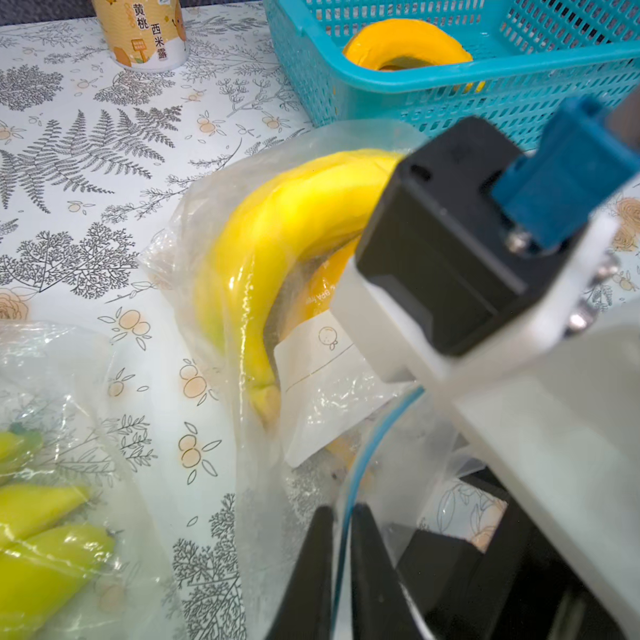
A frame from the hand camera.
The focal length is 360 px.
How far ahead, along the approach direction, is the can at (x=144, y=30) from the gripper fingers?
Roughly 33 cm.
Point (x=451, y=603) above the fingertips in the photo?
No.
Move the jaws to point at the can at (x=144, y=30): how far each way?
Correction is 17 cm left and 16 cm up.
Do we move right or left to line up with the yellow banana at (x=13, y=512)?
The answer is left.
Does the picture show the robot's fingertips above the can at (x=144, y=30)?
No.
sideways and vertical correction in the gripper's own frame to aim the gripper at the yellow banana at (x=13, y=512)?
You'd move 13 cm left and 4 cm down.
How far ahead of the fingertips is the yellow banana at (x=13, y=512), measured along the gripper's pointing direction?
4 cm in the pointing direction.
